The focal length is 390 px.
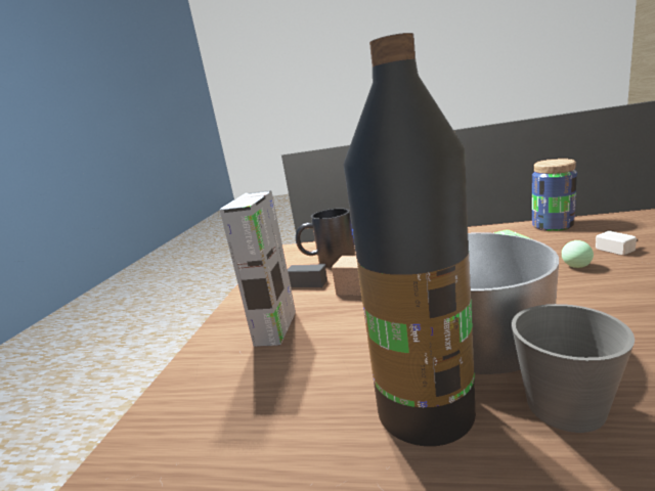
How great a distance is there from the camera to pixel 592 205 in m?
1.032

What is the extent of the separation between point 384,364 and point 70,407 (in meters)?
1.696

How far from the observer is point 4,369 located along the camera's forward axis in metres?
1.898

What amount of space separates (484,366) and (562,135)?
2.758 ft

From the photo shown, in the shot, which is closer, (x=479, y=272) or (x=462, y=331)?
(x=462, y=331)

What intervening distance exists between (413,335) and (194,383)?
289 millimetres

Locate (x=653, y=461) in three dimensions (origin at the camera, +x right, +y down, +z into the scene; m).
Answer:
(0.234, 0.155, 0.281)

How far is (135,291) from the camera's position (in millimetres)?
2654

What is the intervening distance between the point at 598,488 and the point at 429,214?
222 millimetres

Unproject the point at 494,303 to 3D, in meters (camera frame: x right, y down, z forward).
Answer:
(0.156, 0.054, 0.365)

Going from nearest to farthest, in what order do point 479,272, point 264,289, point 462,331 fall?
point 462,331 → point 264,289 → point 479,272

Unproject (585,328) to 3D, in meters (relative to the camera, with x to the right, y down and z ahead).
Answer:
(0.225, 0.073, 0.341)

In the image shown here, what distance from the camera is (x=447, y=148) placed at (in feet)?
0.838

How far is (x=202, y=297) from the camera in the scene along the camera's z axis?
237.7 cm

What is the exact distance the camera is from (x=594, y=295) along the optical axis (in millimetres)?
503

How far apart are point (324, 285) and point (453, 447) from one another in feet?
1.214

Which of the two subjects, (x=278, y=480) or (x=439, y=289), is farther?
(x=278, y=480)

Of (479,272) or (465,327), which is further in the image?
(479,272)

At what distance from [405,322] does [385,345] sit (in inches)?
1.21

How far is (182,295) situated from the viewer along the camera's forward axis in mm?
2456

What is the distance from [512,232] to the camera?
0.759 m

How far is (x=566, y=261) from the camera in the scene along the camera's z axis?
57.7cm

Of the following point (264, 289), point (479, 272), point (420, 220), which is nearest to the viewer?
point (420, 220)
